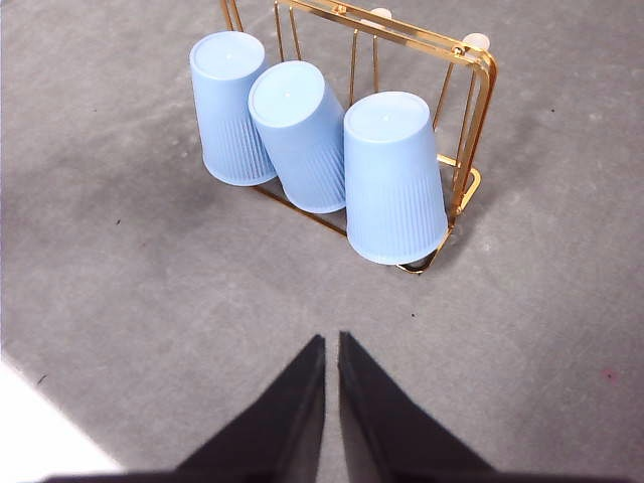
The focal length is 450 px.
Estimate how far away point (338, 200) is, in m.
0.36
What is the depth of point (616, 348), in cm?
34.6
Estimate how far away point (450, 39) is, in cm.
27.3
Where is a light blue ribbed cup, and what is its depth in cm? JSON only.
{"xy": [396, 220], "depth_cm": 31.7}
